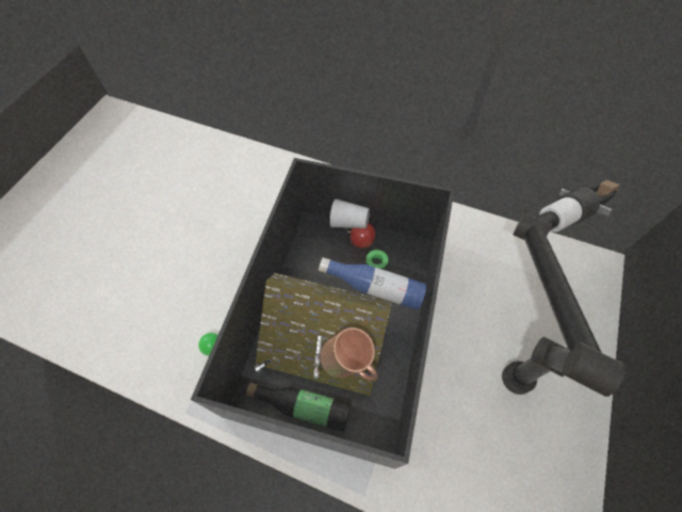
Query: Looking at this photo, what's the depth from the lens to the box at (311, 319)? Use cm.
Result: 89.6 centimetres
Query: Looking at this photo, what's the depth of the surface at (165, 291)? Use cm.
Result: 109.3 centimetres
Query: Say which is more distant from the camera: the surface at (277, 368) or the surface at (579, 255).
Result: The surface at (579, 255)
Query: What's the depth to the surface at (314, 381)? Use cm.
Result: 97.1 centimetres
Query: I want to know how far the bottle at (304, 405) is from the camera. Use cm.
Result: 88.7 centimetres
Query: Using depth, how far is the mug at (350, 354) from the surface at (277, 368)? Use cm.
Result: 18.5 centimetres
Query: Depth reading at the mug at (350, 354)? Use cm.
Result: 87.7 centimetres
